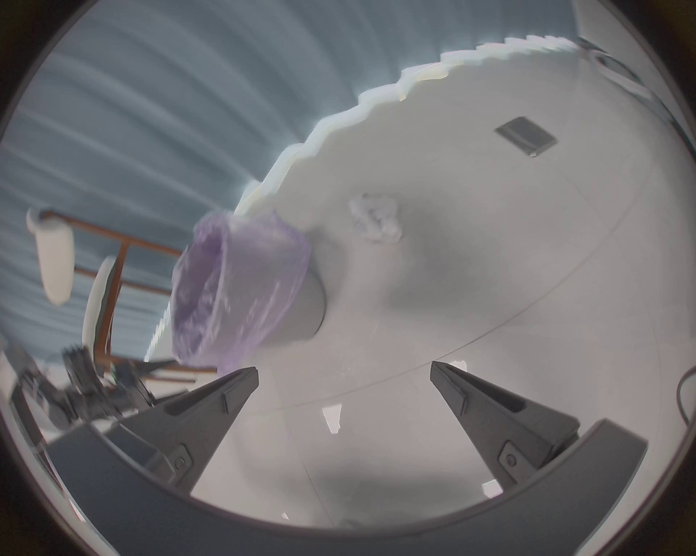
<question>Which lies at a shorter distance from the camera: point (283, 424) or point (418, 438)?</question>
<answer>Point (418, 438)</answer>
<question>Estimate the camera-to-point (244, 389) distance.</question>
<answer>2.9 in</answer>
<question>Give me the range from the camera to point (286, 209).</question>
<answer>21.9 in</answer>
